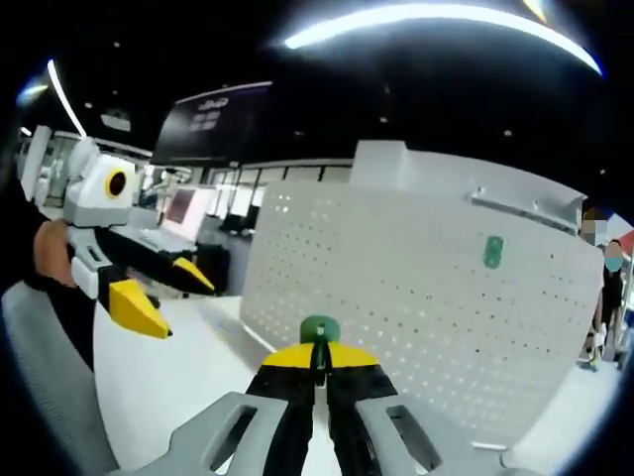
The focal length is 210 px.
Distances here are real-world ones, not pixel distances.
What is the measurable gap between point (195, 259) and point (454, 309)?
2938 mm

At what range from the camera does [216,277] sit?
2404 mm

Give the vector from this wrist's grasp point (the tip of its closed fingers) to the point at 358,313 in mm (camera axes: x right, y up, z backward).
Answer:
(48, -54, -190)

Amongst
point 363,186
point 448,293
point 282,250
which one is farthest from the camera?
point 282,250

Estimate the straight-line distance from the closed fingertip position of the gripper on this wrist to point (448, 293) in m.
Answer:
0.200

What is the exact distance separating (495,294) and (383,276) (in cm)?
17.2

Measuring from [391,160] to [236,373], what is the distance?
295.0 centimetres

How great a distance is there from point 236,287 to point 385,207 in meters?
2.407

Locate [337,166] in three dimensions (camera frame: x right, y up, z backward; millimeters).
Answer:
(321, 1521, -3842)

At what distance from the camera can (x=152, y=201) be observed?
3.219 metres

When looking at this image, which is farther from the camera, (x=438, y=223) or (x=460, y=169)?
(x=460, y=169)

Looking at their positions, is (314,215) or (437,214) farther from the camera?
(314,215)

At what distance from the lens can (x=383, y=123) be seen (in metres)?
2.426

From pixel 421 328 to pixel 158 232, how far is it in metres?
0.970

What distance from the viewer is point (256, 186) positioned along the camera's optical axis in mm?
4978

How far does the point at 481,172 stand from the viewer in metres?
1.993

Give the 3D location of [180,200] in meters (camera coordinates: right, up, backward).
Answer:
(-0.616, 0.195, -0.764)

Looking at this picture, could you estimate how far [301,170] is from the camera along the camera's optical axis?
436.6 cm

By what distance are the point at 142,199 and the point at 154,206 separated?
35.1cm

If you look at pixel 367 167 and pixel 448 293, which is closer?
pixel 448 293

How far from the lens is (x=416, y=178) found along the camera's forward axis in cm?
253.8

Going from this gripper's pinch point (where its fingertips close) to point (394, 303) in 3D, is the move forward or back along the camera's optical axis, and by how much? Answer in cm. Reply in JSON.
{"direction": "forward", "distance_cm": 15.8}

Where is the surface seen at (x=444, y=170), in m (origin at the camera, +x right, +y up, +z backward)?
(1.642, 0.997, -2.316)

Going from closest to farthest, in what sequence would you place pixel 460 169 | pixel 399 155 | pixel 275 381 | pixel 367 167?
pixel 275 381
pixel 460 169
pixel 399 155
pixel 367 167

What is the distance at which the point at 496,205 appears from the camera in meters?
1.565

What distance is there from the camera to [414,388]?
0.806 feet

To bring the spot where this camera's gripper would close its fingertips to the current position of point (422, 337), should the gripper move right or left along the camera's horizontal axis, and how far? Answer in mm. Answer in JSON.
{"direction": "right", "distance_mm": 134}
